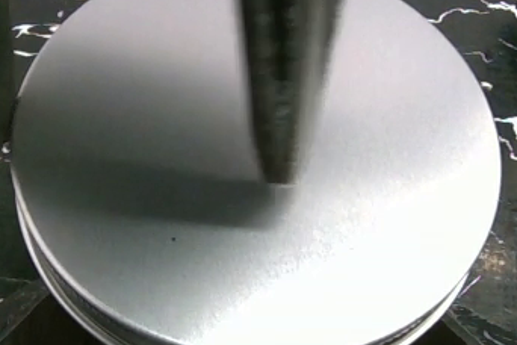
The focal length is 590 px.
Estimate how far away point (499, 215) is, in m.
0.177
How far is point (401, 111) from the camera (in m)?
0.101
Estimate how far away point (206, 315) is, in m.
0.084
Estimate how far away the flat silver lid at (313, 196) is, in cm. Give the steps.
True span ≈ 7.7 cm
Edges: (11, 143), (490, 227)
Span in the image = sqrt((490 - 11)^2 + (227 - 143)^2) = 486 px
Depth = focal length * true span / span in the image = 590 * 7.7 / 486 = 9.3 cm
